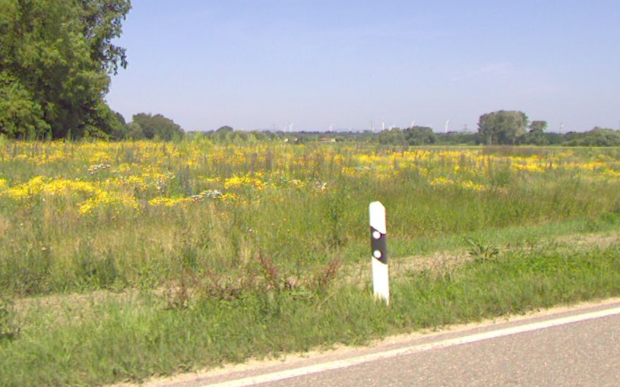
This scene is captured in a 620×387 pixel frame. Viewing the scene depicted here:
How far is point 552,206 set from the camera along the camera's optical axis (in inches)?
776

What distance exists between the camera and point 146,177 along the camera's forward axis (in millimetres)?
21950

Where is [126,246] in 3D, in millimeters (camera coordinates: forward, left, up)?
(10760, 2670, -774)

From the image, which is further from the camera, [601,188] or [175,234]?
[601,188]

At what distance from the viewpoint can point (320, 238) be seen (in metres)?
13.8

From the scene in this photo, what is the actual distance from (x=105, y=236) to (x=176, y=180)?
884 centimetres

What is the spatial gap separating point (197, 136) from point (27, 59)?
13648 mm

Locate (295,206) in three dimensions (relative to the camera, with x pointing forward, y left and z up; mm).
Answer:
(14014, 292, -218)

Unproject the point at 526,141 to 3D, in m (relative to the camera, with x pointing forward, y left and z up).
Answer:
(58.96, -15.31, 3.80)

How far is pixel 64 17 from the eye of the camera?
5343 cm

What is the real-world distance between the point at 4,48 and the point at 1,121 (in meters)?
5.43

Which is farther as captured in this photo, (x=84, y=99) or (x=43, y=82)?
(x=84, y=99)

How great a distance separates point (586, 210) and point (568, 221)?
2.97 meters

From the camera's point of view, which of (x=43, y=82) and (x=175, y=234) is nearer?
(x=175, y=234)

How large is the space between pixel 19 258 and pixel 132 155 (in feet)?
67.4

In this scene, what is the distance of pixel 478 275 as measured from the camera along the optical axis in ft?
26.0

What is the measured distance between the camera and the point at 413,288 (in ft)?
23.6

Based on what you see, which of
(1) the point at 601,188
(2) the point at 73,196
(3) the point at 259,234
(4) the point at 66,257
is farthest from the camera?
(1) the point at 601,188

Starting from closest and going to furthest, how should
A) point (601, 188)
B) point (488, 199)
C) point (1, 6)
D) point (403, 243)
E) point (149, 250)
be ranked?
point (149, 250) → point (403, 243) → point (488, 199) → point (601, 188) → point (1, 6)

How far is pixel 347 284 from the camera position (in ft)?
21.9

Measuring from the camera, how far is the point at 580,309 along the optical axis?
23.2 ft

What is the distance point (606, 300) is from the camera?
7.54 m

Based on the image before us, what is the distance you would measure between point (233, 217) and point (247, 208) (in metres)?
0.79
